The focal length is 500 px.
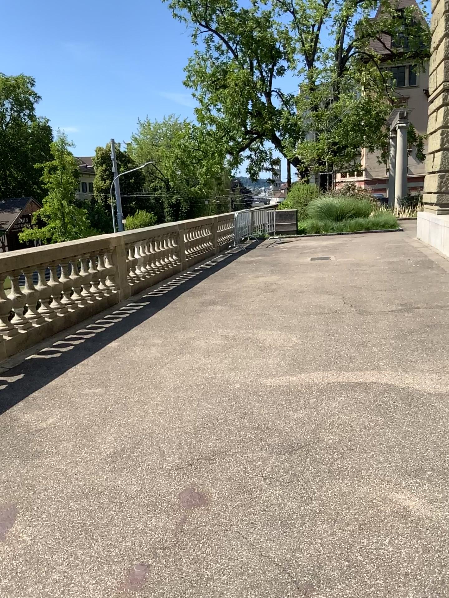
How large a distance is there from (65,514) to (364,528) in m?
1.46

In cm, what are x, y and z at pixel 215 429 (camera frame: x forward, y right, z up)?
(331, -6, -92)

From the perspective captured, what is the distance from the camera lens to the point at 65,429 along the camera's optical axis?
350cm

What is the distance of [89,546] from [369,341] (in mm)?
3200

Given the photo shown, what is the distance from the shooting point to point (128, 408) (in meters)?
3.80

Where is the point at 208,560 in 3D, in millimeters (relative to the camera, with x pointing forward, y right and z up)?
(2070, -64, -1117)

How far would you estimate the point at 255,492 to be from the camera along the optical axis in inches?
101

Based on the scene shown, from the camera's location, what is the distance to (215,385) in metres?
4.12

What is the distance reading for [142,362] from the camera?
4922mm

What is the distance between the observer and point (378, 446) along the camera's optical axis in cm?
289

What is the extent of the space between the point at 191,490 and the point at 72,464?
84 centimetres

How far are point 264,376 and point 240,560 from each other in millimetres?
2171

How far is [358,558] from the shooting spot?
2.03 m

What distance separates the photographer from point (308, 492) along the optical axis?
251 centimetres

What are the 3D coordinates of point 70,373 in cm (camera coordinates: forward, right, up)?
(481, -148, -79)

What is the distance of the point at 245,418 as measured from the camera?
11.3 ft

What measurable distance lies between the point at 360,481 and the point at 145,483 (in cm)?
115
